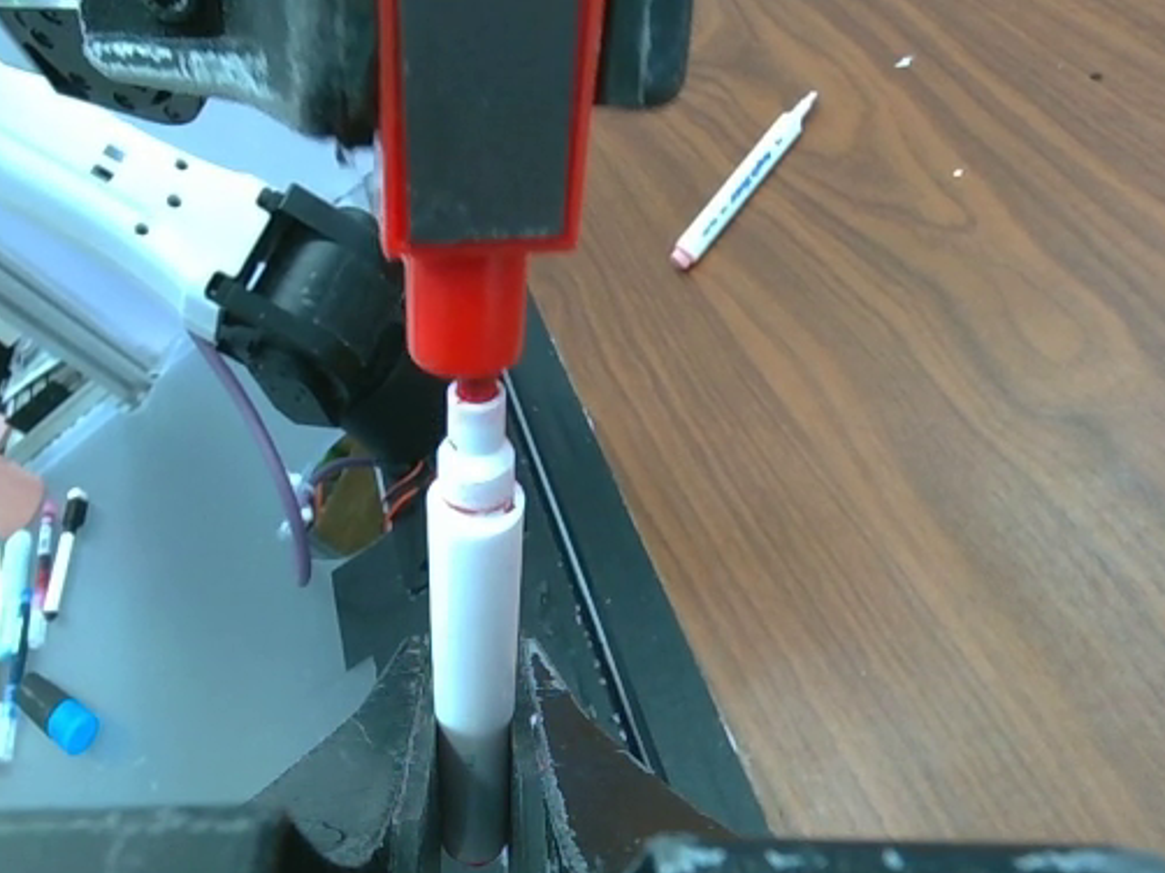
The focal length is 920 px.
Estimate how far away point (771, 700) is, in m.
0.336
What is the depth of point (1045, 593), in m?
0.298
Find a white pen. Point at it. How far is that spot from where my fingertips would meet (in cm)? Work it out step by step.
Where the fingertips would meet: at (476, 656), depth ≈ 14.9 cm
White pen: at (732, 196), depth ≈ 45.7 cm
Forward = object depth − fingertip depth = 45.7 − 14.9 = 30.8 cm
Right of the fingertips ≈ 12.6 cm
Down from the fingertips ≈ -19.4 cm
Distance = √(forward² + right² + down²) = √(30.8² + 12.6² + (-19.4)²) = 38.5 cm
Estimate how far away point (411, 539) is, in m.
0.472
